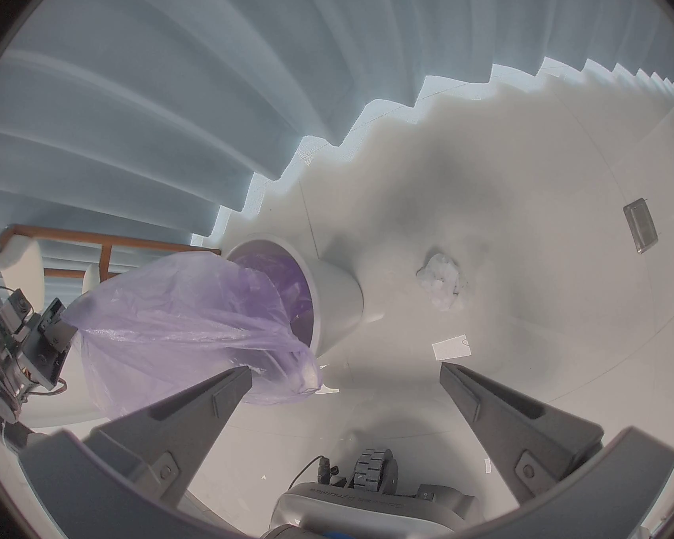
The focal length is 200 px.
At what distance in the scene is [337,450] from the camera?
0.44m

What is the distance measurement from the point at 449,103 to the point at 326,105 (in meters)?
0.32

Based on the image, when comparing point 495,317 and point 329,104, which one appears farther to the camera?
point 329,104

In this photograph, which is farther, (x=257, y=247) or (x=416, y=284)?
(x=416, y=284)

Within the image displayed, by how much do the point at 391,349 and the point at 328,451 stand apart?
1.188 ft

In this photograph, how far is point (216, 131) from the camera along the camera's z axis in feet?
1.14

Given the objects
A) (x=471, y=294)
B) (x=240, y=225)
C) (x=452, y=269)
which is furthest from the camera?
(x=240, y=225)

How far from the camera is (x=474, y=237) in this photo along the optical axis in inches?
14.13

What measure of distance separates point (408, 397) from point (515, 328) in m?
0.27

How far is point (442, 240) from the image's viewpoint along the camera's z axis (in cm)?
38.8

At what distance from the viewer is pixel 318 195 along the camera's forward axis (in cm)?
53.3

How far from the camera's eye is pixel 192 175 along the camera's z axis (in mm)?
449

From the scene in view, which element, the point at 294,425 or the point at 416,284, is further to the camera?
the point at 294,425

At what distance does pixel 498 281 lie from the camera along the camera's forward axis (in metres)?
0.33

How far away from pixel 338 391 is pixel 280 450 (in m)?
0.35

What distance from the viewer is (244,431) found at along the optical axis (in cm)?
59.4

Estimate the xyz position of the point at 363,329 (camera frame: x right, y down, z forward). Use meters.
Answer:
(0.059, 0.133, 0.444)

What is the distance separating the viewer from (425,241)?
1.323 feet

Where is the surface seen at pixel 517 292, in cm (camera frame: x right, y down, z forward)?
(35.1, 4.5, 31.2)

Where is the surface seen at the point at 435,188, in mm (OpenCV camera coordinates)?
(213, -178, 402)

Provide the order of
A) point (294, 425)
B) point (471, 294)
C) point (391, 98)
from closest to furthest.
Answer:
1. point (471, 294)
2. point (391, 98)
3. point (294, 425)

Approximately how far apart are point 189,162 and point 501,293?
0.78m

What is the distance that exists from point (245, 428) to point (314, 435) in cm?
32.0
